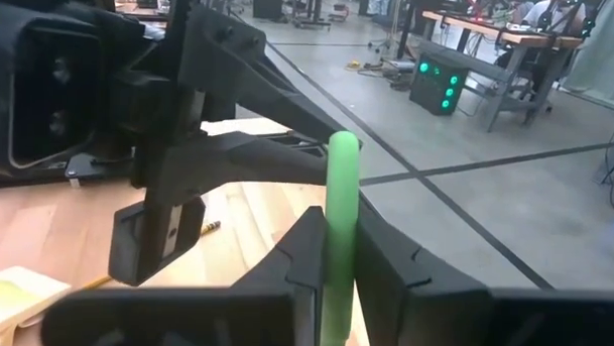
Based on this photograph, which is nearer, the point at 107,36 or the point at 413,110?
the point at 107,36

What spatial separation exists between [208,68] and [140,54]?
3.4 centimetres

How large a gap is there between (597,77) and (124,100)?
190.83 inches

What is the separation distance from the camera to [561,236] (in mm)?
1803

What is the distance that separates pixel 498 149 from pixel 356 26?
380.7cm

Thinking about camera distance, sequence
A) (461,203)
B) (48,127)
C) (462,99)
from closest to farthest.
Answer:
(48,127), (461,203), (462,99)

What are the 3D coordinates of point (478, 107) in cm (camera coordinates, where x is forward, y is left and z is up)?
(314.0, -165.6, 63.4)

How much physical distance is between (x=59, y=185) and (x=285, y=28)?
5.441m

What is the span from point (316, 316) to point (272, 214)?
17.32 inches

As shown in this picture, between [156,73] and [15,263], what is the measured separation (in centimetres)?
40.3

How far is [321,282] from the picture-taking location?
0.076 meters

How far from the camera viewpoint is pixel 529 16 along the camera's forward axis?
273.4 centimetres

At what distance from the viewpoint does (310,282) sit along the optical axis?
0.198 ft

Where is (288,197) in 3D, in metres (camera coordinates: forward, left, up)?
(0.545, 0.030, -0.040)

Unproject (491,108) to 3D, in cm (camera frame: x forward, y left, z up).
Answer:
(292.4, -166.2, 58.1)

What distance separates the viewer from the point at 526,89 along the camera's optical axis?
3048 millimetres

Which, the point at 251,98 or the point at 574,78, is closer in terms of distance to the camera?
the point at 251,98

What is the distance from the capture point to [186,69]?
0.125 m

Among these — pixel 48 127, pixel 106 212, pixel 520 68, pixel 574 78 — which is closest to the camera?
pixel 48 127

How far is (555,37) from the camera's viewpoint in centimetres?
259.3

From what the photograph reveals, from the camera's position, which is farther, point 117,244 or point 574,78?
point 574,78

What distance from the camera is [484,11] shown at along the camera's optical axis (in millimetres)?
3016

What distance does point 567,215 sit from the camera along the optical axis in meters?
1.967
